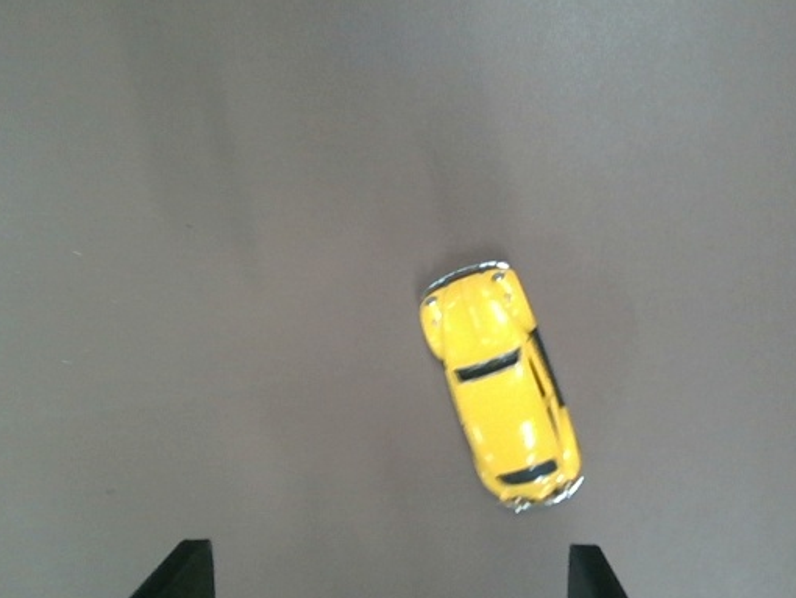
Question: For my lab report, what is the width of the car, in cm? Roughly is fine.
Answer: 4 centimeters

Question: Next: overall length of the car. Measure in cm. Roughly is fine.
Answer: 11 centimeters

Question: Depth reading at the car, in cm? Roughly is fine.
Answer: 24 centimeters

